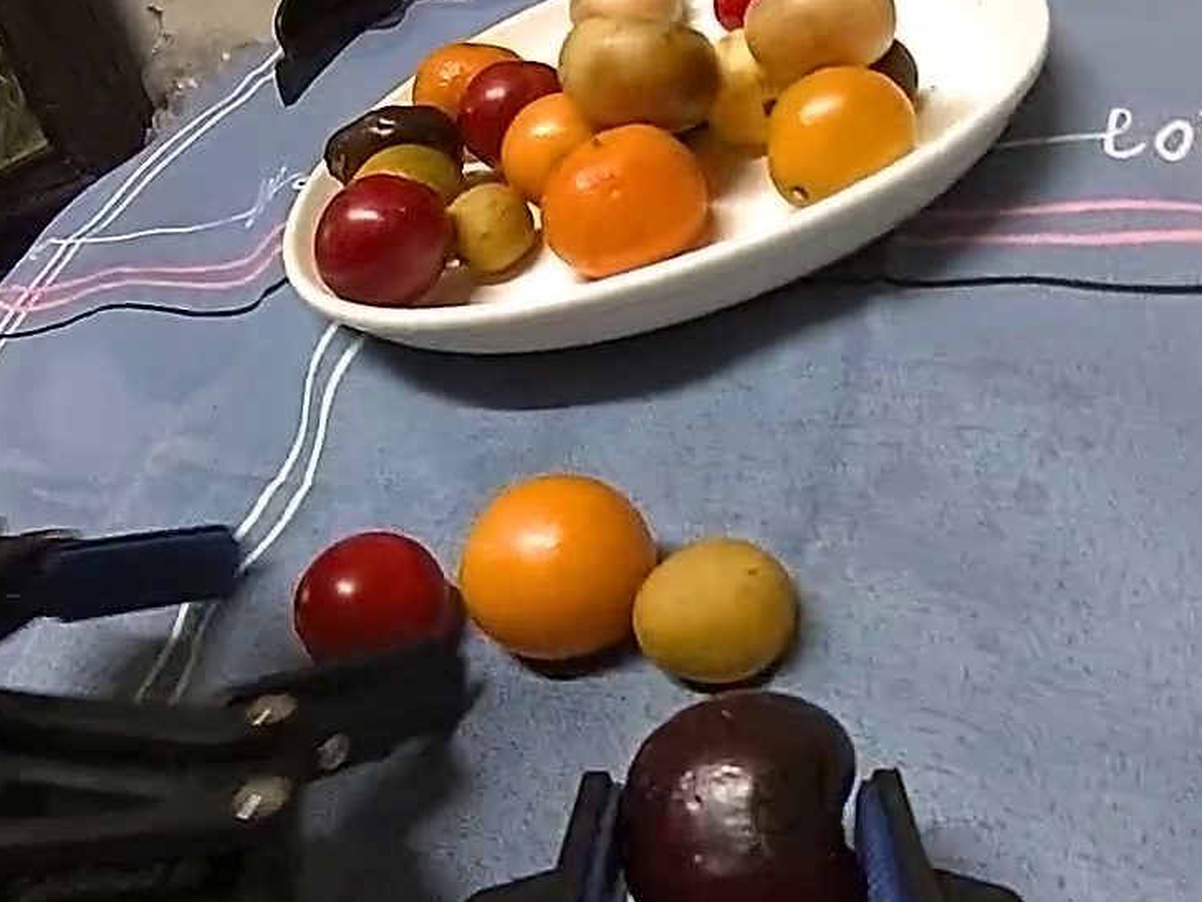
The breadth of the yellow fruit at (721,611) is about 3 cm.
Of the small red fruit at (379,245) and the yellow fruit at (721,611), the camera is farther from the small red fruit.
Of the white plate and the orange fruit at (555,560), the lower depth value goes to the orange fruit.
